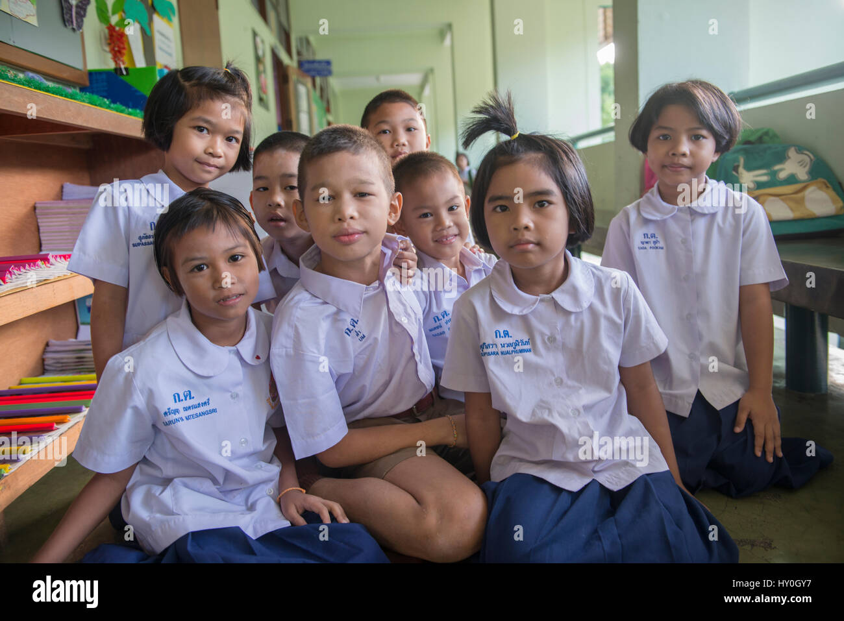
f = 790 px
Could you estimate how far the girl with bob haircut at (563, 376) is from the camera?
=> approximately 130 cm
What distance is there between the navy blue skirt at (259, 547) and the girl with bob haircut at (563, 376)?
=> approximately 55 cm
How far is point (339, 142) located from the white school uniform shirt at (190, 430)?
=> approximately 55 cm
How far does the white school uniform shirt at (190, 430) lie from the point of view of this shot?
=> approximately 127 cm
